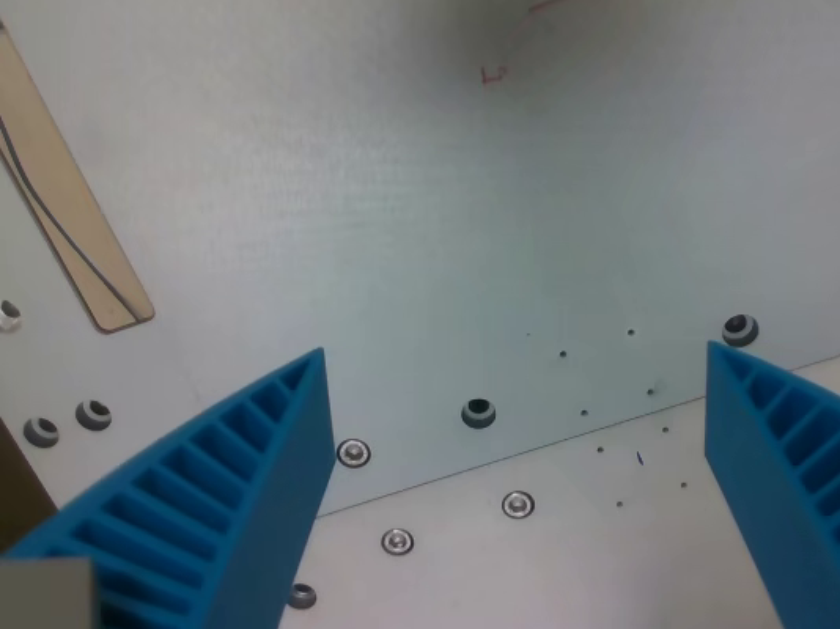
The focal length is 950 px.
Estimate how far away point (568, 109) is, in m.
0.356
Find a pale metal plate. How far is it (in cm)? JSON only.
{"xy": [472, 180], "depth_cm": 36.6}
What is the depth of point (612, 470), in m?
0.422
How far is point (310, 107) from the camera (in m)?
0.353
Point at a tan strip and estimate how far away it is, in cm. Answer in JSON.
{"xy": [71, 211], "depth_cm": 36.7}
